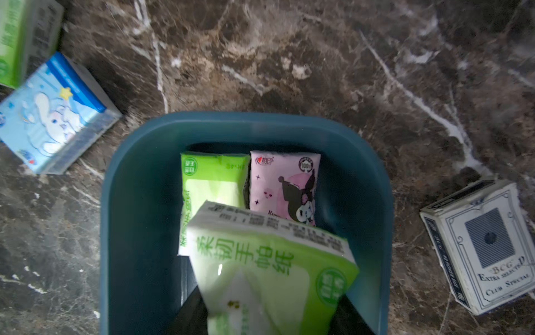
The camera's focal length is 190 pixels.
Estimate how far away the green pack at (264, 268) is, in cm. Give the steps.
Physical size ≈ 6.3 cm
Endpoints: (192, 268), (357, 268)
Size in the image = 357 - 192 = 165 px
Distance = focal length · physical size / size in the image = 190 · 6.3 / 165 = 7.3 cm
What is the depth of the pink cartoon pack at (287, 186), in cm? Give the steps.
Physical size ≈ 4.8 cm
Endpoints: (250, 184), (315, 189)
Size in the image = √((315 - 250)² + (189 - 184)²) = 65 px
Distance = focal length · physical size / size in the image = 190 · 4.8 / 65 = 14.0 cm
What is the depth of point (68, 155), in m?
0.155
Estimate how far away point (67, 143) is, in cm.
14.5
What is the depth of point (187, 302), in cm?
7.4
